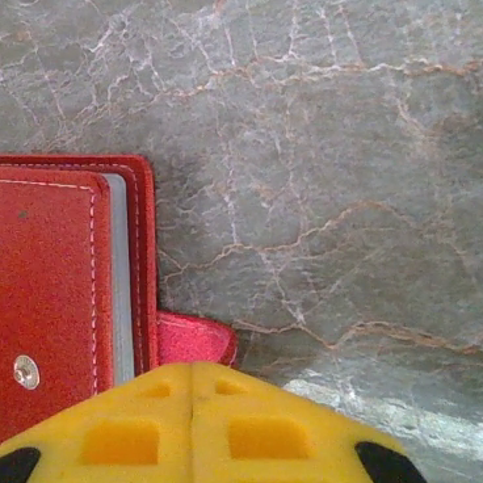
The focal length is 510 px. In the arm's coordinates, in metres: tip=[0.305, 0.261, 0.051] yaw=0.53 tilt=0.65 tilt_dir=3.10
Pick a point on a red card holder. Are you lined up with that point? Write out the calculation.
Red card holder: pixel (19, 222)
Spot straight below the gripper: (269, 327)
Gap right in the picture ~ -0.052 m
Gap up in the picture ~ 0.025 m
Picture right, in the arm's axes = (cos(yaw), sin(yaw)) = (cos(0.53), sin(0.53)) = (0.863, 0.506)
Picture up, in the arm's axes = (-sin(yaw), cos(yaw)) = (-0.506, 0.863)
Move = gap right * picture right + gap up * picture up = -0.052 * (0.863, 0.506) + 0.025 * (-0.506, 0.863) = (-0.058, -0.005) m
Goal = tip + move = (0.305, 0.261) + (-0.058, -0.005) = (0.247, 0.256) m
Length of the move = sqrt((-0.058)**2 + (-0.005)**2) = 0.058 m
Lined up (within 0.02 m)? 0.058 >= 0.02, so no
